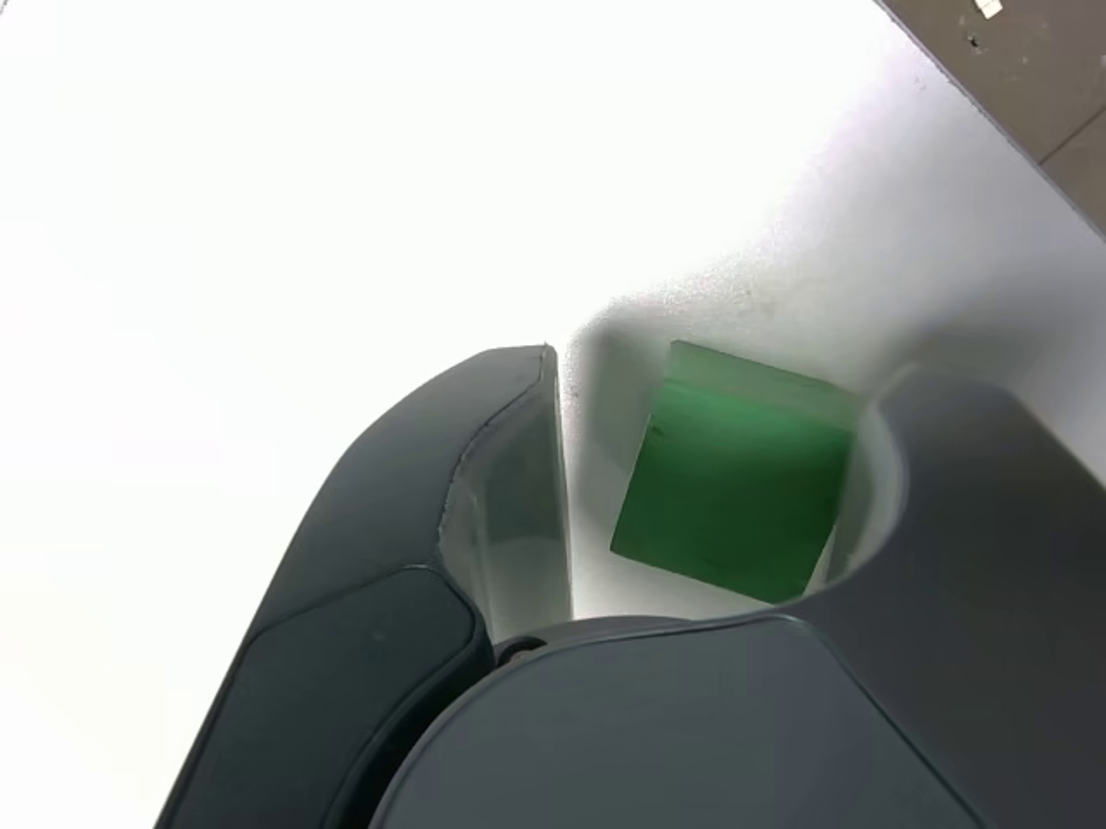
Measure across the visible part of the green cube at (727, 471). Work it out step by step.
Actual span ≈ 3.8 cm
Edge pixels: (641, 445), (838, 505)
Span in pixels = √((838 - 641)² + (505 - 445)²) = 206 px
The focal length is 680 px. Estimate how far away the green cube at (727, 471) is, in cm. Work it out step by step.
Depth = focal length · actual span / span in pixels = 680 · 3.8 / 206 = 12.5 cm
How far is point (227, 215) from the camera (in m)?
0.18
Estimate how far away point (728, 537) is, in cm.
13.1
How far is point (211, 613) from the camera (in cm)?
22.7
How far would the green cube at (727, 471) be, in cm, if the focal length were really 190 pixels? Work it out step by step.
Depth = focal length · actual span / span in pixels = 190 · 3.8 / 206 = 3.5 cm
